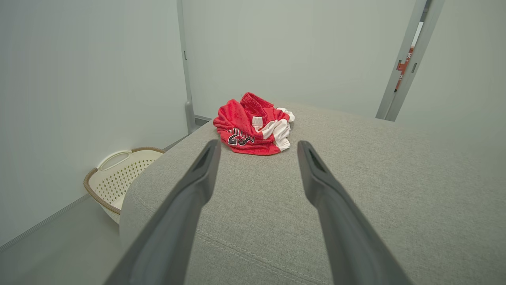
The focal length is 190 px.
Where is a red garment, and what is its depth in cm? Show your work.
Position in the image: (252, 125)
Endpoints: (218, 111), (289, 144)
Size in pixels = √((289 - 218)² + (144 - 111)²) = 78 px
Actual size ≈ 16.6 cm
Distance from the camera = focal length × actual size / size in pixels = 190 × 16.6 / 78 = 40.4 cm
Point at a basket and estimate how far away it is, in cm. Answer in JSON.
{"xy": [108, 181], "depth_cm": 67.0}
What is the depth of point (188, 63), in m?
1.068
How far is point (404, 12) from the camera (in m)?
0.639
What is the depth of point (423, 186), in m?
0.291
